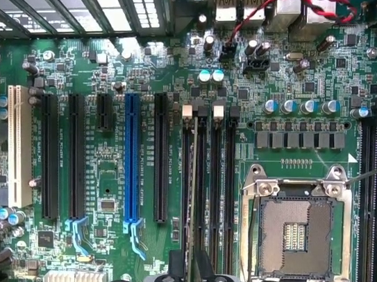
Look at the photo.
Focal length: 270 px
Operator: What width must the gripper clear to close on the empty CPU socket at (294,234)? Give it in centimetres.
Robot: 4.9
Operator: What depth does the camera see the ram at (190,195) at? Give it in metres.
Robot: 0.195
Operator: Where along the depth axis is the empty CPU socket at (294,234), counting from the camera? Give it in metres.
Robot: 0.193
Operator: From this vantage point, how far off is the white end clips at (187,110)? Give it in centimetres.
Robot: 17.8
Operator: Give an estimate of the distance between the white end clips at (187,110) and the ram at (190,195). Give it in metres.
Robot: 0.060
